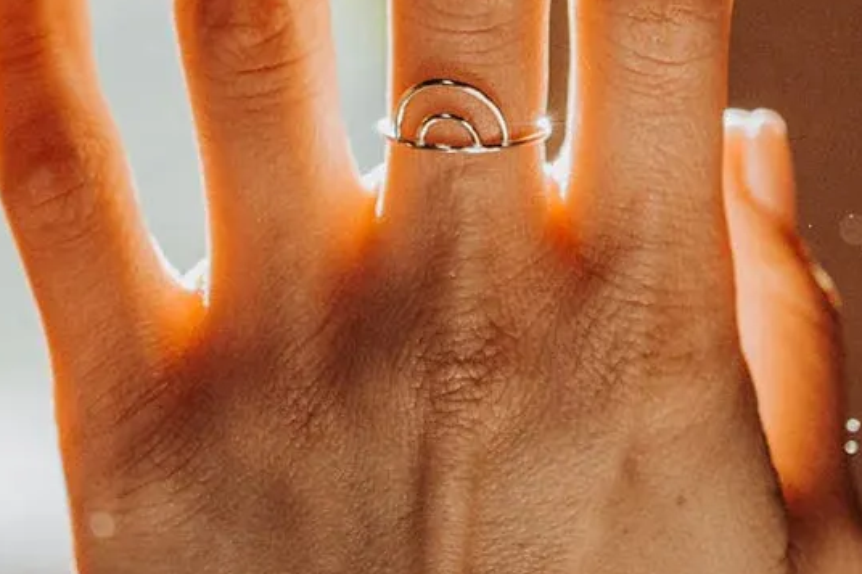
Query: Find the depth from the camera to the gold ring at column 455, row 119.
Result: 33.6 centimeters
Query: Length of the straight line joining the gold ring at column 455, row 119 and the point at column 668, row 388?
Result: 3.9 centimeters
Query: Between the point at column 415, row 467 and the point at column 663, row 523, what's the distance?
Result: 2.9 centimeters
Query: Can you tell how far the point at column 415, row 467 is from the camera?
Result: 34.1 centimeters
